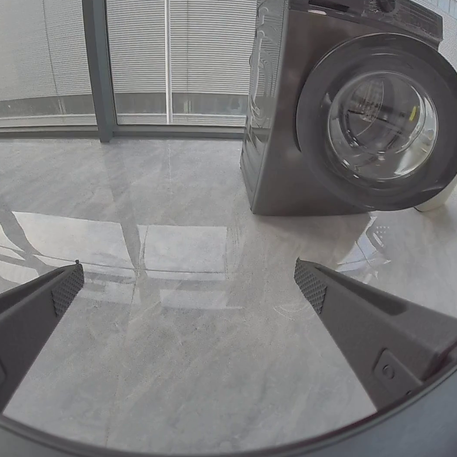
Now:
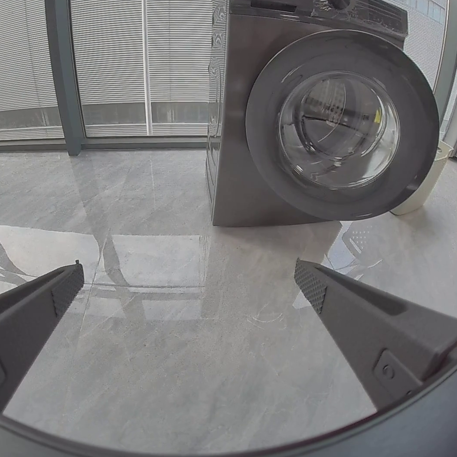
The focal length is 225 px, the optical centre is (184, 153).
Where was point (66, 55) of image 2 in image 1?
[101, 43]
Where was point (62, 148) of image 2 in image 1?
[94, 135]
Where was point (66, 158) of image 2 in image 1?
[98, 144]
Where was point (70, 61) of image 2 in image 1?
[105, 49]
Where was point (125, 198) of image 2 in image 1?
[163, 186]
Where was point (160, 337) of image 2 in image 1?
[209, 321]
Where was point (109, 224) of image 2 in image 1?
[149, 211]
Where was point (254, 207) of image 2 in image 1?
[294, 197]
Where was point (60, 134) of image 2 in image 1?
[92, 121]
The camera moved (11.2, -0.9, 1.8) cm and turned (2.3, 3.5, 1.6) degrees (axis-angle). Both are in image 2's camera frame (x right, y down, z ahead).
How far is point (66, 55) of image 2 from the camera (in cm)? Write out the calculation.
Same point in image 1: (101, 43)
Lens distortion: too large to triangulate
Estimated depth ≈ 111.4 cm
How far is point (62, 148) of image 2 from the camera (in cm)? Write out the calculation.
Same point in image 1: (94, 135)
Lens distortion: too large to triangulate
Estimated depth ≈ 138.8 cm
